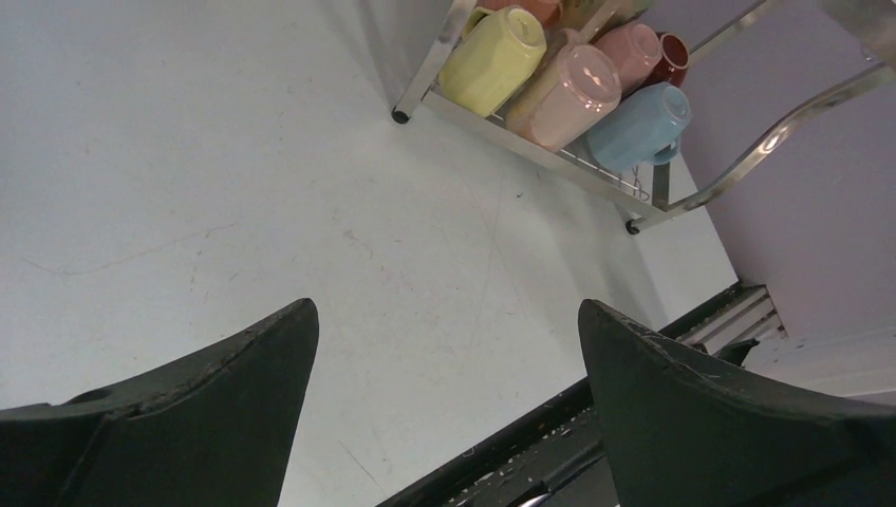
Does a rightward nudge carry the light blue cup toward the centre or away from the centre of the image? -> Away from the centre.
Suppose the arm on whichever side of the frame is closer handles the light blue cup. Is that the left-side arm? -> No.
